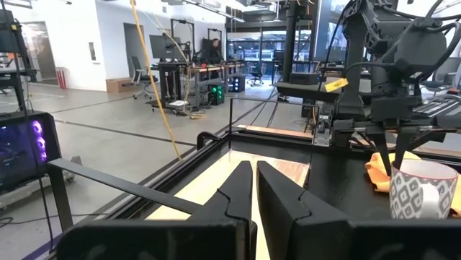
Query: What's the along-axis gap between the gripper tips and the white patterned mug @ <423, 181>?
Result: About 19.6 centimeters
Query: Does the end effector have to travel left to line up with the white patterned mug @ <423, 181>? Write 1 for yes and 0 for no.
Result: 0
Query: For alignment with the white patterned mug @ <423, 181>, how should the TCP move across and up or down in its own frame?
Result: Right by 26.7 centimeters, down by 12.7 centimeters
